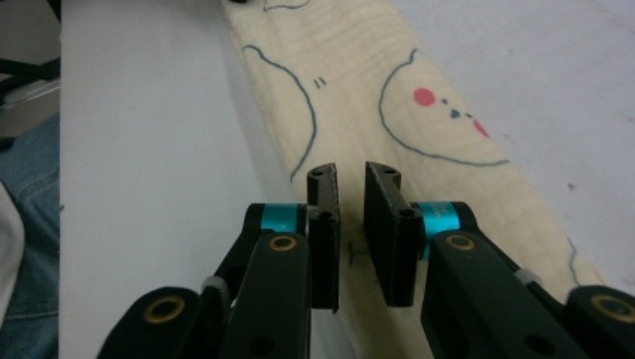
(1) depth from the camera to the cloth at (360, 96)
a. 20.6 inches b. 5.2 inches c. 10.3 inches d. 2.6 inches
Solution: b
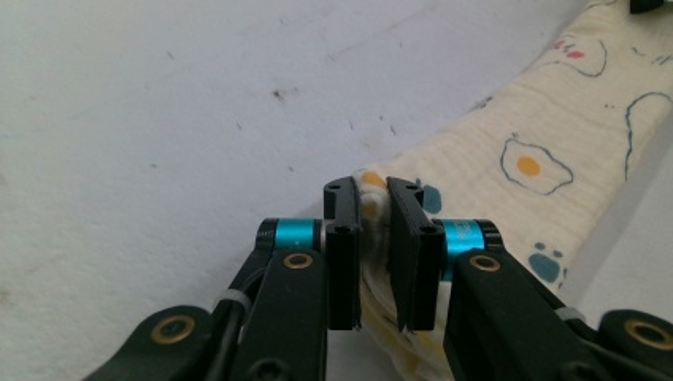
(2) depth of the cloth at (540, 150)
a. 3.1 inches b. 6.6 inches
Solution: b
